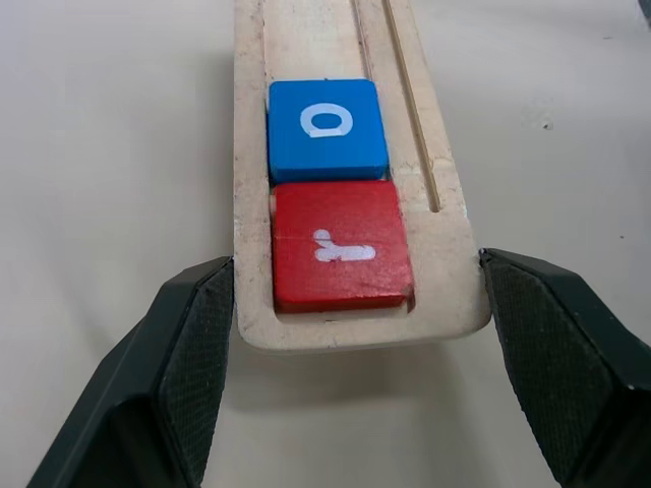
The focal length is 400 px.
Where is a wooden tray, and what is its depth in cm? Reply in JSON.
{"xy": [288, 40], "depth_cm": 13.6}
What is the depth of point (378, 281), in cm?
9.2
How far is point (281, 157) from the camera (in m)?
0.10
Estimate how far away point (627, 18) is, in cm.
21.2
